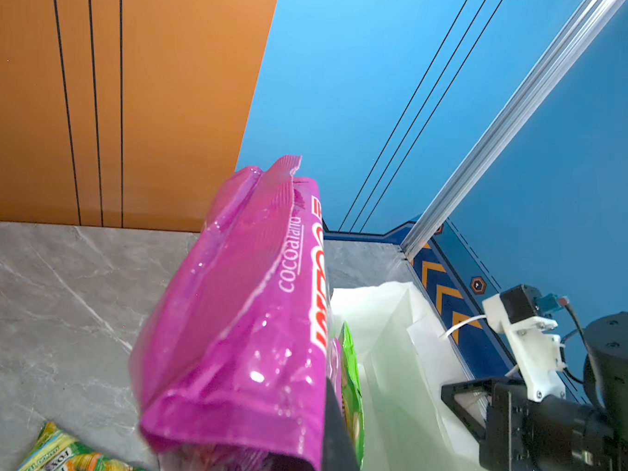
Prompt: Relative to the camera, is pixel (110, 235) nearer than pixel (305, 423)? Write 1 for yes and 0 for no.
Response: 0

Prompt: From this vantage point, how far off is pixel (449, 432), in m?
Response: 0.343

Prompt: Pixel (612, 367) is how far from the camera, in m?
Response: 0.195

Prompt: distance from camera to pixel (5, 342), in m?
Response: 0.454

